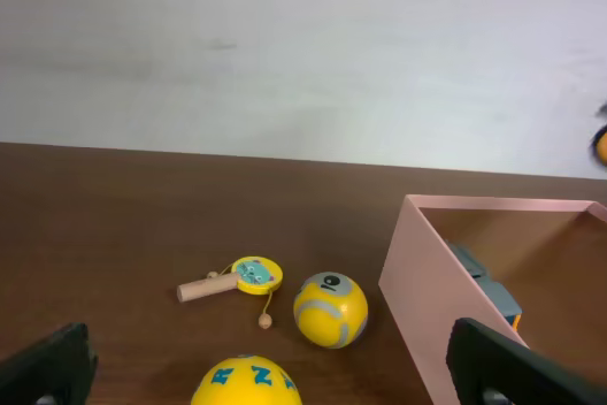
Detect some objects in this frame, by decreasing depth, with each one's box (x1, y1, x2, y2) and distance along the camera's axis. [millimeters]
- yellow rattle drum: [177, 257, 283, 329]; 353 mm
- yellow ball: [293, 272, 368, 349]; 272 mm

